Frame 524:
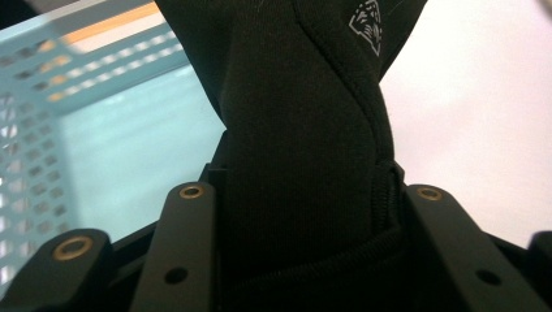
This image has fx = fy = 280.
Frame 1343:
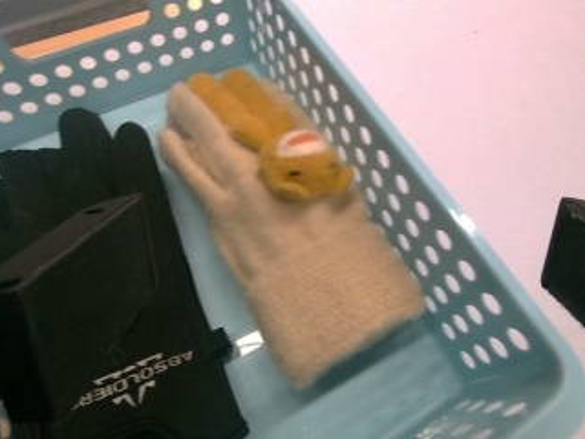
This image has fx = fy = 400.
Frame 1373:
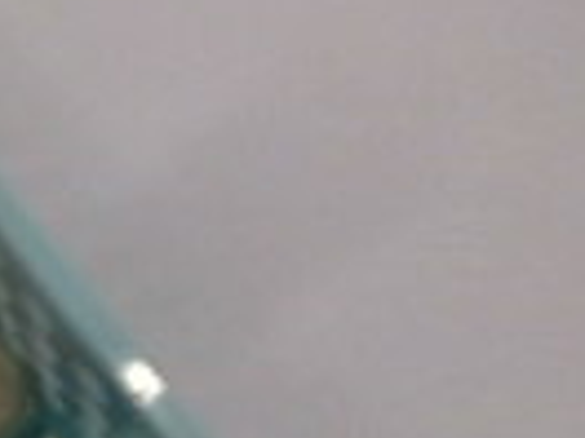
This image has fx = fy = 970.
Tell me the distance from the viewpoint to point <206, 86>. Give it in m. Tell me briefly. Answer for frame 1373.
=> Approximately 0.262 meters.
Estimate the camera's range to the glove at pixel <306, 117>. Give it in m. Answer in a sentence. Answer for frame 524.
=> The camera is 0.076 meters from the glove at pixel <306, 117>.
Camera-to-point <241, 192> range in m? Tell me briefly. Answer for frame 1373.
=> Maybe 0.250 meters.
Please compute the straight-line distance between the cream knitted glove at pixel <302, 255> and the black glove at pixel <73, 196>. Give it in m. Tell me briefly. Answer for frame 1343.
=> About 0.119 meters, straight-line.
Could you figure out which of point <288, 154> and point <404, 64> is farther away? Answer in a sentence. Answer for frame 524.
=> Point <404, 64> is more distant.
